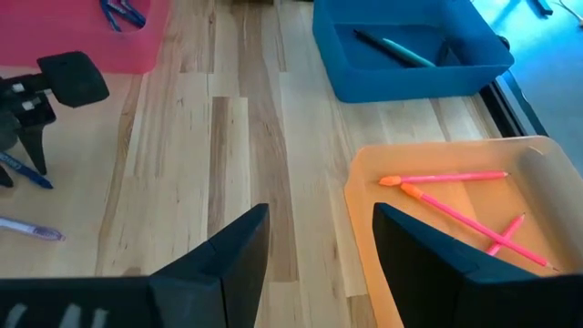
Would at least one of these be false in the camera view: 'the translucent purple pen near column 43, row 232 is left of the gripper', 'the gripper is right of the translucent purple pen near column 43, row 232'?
no

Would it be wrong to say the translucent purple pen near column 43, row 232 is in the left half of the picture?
no

